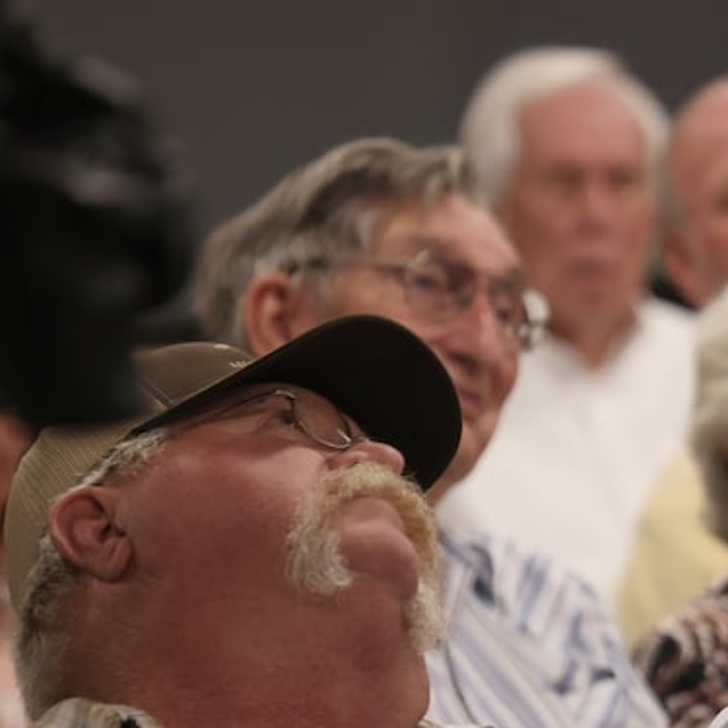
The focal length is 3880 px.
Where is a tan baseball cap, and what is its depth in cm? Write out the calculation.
Location: (210, 373)
Edges: (16, 474), (439, 362)
Apparent span = √((439 - 16)² + (474 - 362)²) = 438 px
Physical span ≈ 24.7 cm
Depth = focal length · physical span / apparent span = 3880 · 24.7 / 438 = 218.8 cm
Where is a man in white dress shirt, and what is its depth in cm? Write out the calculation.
Location: (596, 303)
Edges: (569, 47), (604, 598)
Apparent span = √((604 - 569)² + (598 - 47)²) = 552 px
Physical span ≈ 51.1 cm
Depth = focal length · physical span / apparent span = 3880 · 51.1 / 552 = 359.2 cm
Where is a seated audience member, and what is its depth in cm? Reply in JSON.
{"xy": [480, 344], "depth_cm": 275.8}
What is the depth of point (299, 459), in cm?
212.9
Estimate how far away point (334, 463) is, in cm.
214.3
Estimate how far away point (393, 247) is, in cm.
275.9
